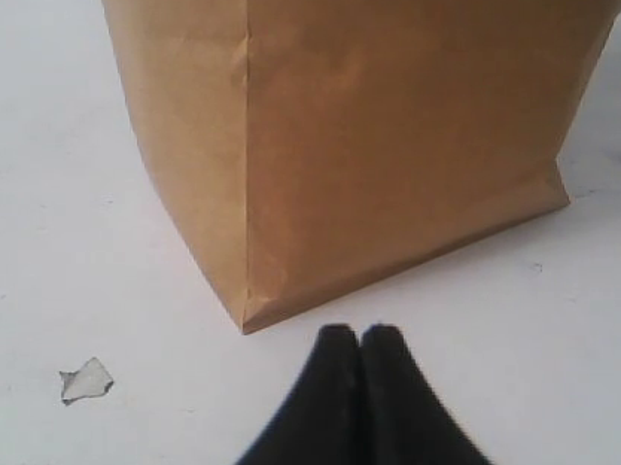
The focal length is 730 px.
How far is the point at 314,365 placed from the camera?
10.1 centimetres

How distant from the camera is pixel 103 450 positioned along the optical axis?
0.29 metres

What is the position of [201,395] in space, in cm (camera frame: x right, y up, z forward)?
(-4.5, -6.7, 31.2)

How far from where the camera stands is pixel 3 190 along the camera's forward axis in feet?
1.38

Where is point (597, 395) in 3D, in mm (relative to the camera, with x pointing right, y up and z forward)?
(122, -69, 311)

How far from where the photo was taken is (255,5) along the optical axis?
0.24 m

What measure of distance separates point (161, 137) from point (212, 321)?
0.09 metres

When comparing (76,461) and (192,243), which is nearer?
(76,461)

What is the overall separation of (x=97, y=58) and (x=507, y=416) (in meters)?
0.41

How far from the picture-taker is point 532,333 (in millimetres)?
339

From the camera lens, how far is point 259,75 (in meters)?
0.26

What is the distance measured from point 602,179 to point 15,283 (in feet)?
1.09

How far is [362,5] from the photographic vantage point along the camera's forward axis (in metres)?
0.25

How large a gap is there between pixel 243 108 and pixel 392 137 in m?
0.07

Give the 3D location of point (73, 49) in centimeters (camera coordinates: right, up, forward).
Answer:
(-18.1, 14.1, 56.8)

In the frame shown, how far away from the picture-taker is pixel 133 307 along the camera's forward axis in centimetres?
35.1

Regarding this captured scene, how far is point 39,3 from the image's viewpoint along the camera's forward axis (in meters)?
0.64

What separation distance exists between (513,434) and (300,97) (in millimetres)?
158

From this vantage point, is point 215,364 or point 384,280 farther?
point 384,280

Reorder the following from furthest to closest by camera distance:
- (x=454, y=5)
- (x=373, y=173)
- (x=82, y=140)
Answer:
(x=82, y=140) > (x=373, y=173) > (x=454, y=5)

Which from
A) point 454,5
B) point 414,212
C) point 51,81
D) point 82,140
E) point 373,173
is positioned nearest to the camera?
point 454,5

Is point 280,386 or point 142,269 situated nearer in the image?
point 280,386
